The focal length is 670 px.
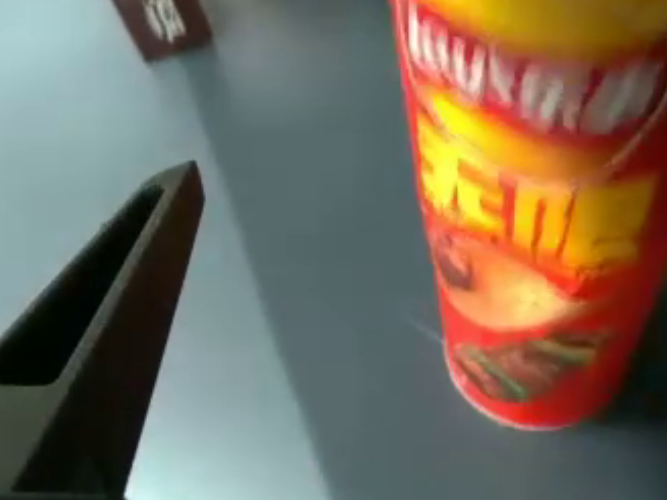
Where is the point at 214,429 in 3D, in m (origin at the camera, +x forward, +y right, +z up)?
(0.254, -0.042, -0.065)

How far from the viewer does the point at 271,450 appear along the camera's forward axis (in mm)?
246

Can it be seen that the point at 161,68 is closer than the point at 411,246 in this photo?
No

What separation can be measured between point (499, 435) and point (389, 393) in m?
0.043

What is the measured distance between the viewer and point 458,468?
229 mm

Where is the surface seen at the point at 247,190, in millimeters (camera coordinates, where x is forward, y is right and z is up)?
(312, -39, 28)

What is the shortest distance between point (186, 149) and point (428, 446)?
189 millimetres

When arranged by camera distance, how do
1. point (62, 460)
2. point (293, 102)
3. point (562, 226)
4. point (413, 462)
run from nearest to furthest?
point (62, 460) < point (562, 226) < point (413, 462) < point (293, 102)

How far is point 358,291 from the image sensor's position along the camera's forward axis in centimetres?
27.0

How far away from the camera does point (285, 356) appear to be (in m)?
0.263

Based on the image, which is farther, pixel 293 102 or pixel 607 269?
pixel 293 102

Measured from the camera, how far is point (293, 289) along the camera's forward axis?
278mm

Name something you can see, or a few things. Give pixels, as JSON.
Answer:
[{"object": "can", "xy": [570, 145]}]

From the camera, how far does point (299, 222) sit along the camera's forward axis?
0.294m

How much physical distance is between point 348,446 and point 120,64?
0.267 m

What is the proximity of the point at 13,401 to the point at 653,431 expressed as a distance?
0.662 feet

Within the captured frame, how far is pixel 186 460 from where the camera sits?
250mm

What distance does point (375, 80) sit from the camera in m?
0.331
